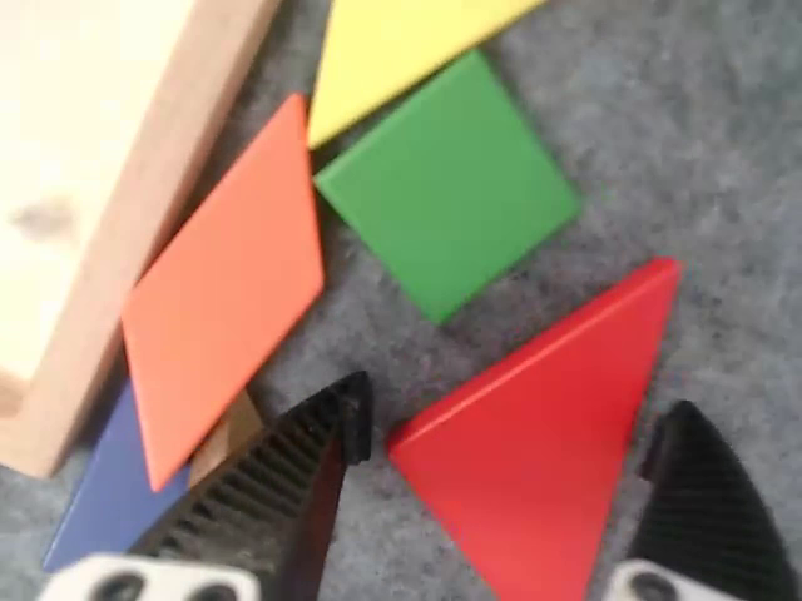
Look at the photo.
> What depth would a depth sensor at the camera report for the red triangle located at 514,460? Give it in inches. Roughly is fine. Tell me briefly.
Approximately 5 inches.
